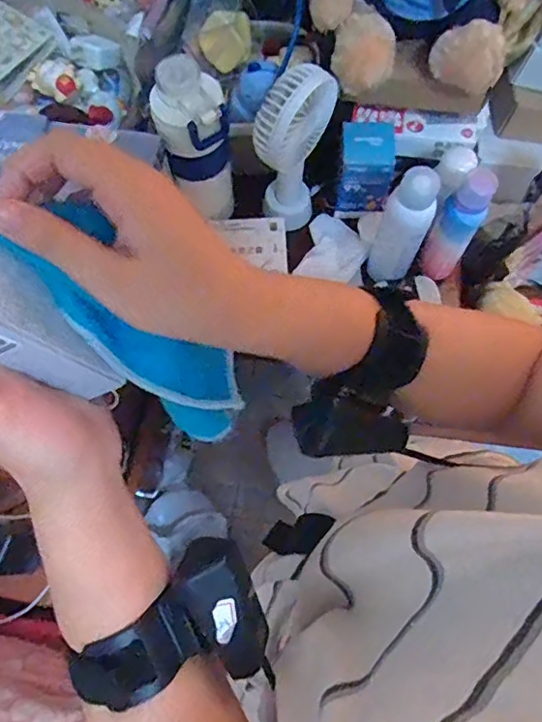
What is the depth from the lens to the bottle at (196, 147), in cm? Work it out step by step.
Opposite edges: (176, 54), (211, 220)
Real span parallel to the image plane ≈ 17.7 cm
Span in the image = √((211 − 176)² + (220 − 54)²) = 170 px
Focal length ≈ 560 px
Depth = focal length × real span ÷ span in the image = 560 × 17.7 ÷ 170 = 58.3 cm
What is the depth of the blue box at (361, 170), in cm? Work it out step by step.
Opposite edges: (369, 122), (360, 216)
Real span parallel to the image plane ≈ 11.0 cm
Span in the image = √((369 − 360)² + (216 − 122)²) = 94 px
Depth = focal length × real span ÷ span in the image = 560 × 11.0 ÷ 94 = 65.5 cm
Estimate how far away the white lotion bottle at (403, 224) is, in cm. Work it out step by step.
Opposite edges: (427, 166), (380, 282)
Real span parallel to the image plane ≈ 13.3 cm
Span in the image = √((427 − 380)² + (282 − 166)²) = 125 px
Depth = focal length × real span ÷ span in the image = 560 × 13.3 ÷ 125 = 59.6 cm
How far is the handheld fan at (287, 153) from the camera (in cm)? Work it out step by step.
Opposite edges: (307, 63), (271, 216)
Real span parallel to the image plane ≈ 16.8 cm
Span in the image = √((307 − 271)² + (216 − 63)²) = 157 px
Depth = focal length × real span ÷ span in the image = 560 × 16.8 ÷ 157 = 59.9 cm
